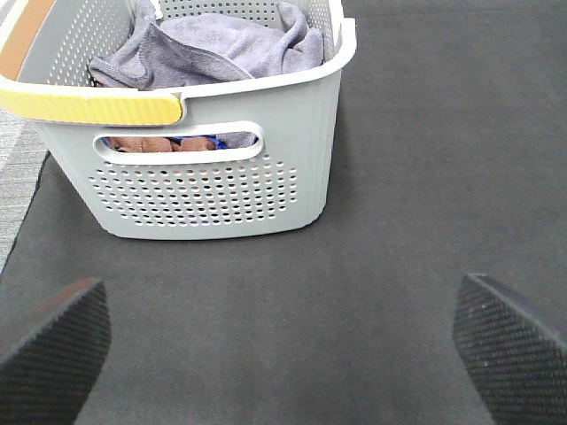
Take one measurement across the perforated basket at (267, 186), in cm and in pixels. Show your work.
Physical span ≈ 20.9 cm
Edges: (33, 119), (334, 119)
Span in the image = 334 - 33 = 301 px
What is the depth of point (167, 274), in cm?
41.1
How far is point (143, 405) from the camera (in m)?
0.34
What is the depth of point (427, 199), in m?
0.46
